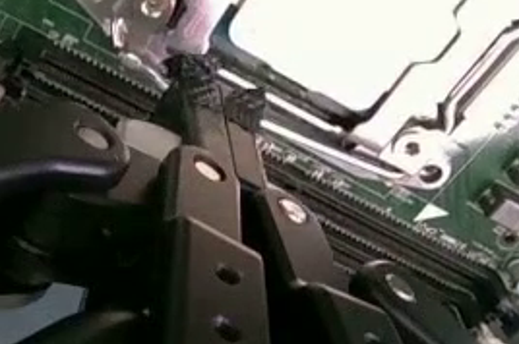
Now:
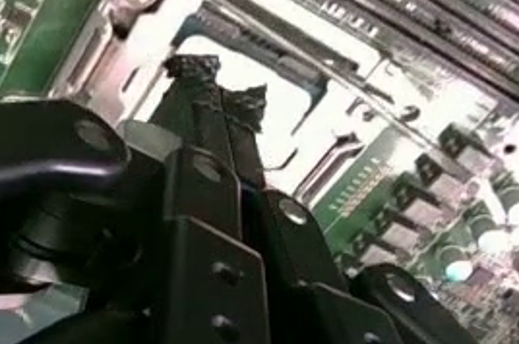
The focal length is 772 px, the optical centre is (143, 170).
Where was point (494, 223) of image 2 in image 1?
out of view
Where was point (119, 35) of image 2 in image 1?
out of view
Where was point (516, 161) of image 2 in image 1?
out of view
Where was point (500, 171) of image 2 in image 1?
out of view
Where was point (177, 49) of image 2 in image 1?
out of view
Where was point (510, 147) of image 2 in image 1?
out of view
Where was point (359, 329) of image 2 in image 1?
on the gripper
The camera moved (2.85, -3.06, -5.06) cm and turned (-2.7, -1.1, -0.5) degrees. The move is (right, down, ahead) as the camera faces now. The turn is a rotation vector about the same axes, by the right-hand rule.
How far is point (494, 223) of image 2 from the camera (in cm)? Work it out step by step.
Match in image 1: out of view, so can't triangulate
Depth by eye ≈ 22.5 cm
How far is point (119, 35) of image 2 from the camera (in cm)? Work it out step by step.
Match in image 1: out of view, so can't triangulate
Depth by eye ≈ 19.6 cm
